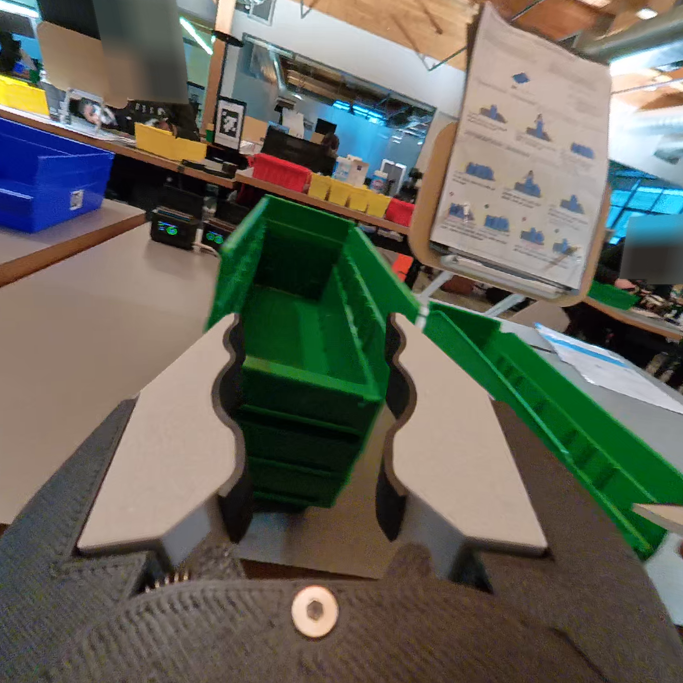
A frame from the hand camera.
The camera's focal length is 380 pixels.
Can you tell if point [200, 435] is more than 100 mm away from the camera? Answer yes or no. No
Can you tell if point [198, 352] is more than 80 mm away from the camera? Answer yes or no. Yes
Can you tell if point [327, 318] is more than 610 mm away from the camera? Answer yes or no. No
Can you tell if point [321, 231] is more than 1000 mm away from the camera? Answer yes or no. No
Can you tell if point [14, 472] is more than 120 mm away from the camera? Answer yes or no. Yes
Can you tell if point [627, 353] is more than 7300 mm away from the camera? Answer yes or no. No
